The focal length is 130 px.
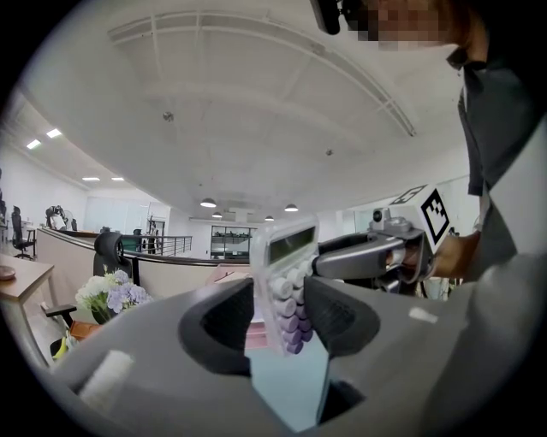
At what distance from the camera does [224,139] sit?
284.4 cm

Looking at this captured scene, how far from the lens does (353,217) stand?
5.156 m

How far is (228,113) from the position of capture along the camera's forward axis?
83.98 inches

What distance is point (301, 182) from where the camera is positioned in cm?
485.7

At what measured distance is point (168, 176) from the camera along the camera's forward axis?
3302mm

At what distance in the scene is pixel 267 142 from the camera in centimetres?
301.8

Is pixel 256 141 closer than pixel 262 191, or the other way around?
pixel 256 141

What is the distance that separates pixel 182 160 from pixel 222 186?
1.996m

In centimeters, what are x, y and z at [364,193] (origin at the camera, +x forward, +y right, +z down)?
(324.5, 263.5, -71.5)

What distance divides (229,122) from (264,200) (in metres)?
4.382

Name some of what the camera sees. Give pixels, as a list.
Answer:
- small calculator [286, 286]

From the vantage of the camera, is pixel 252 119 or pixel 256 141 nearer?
pixel 252 119

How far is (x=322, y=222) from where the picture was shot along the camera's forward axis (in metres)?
5.359

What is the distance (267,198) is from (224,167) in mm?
2851

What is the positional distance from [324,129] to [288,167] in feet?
5.570

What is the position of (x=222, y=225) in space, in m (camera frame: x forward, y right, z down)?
(7.104, -2.946, 0.399)

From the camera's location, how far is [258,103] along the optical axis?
1.949m

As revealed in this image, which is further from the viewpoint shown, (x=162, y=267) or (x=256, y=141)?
(x=256, y=141)
